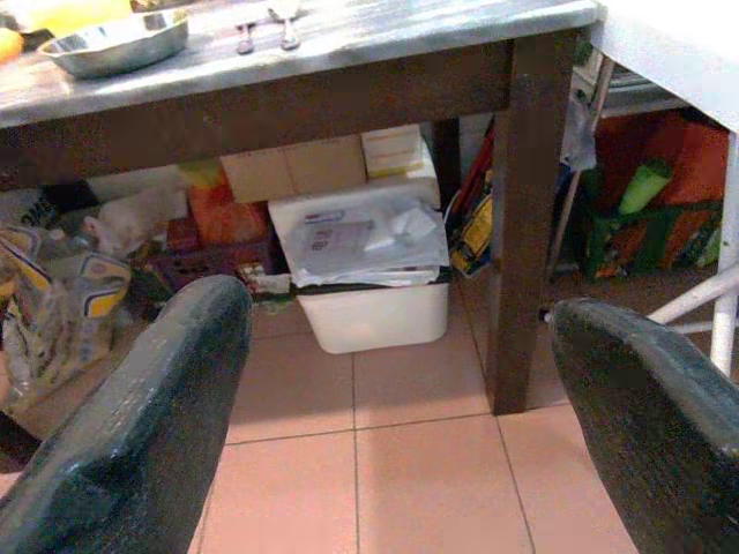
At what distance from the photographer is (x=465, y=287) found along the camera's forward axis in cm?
118.0

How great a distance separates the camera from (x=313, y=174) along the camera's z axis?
3.389 feet

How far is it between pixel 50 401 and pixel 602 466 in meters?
1.309

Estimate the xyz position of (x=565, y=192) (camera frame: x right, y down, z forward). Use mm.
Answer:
(397, -175, 977)

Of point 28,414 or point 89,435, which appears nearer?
point 89,435

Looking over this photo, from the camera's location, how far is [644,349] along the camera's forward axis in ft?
0.239

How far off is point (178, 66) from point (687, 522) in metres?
0.515

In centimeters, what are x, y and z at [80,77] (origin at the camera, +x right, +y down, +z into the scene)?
(-29.7, -20.1, 47.3)

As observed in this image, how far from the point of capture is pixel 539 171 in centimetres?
54.7

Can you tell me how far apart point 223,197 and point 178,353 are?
3.541 feet

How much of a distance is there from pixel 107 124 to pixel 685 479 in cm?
55.1

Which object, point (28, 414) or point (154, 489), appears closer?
point (154, 489)

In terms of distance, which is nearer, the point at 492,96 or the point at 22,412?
the point at 492,96

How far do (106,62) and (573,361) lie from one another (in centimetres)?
51.9

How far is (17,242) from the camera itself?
98.1cm

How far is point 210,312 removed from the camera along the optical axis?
0.081m

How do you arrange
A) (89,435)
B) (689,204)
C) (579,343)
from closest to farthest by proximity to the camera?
(89,435) < (579,343) < (689,204)

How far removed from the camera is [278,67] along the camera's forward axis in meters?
0.429

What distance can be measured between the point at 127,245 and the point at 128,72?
2.462 feet

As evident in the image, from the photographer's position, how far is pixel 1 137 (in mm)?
487

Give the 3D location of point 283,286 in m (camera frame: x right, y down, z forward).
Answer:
(-0.233, 0.028, 1.212)

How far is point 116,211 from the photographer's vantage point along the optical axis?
111.2cm

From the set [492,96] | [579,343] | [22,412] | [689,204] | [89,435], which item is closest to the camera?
[89,435]
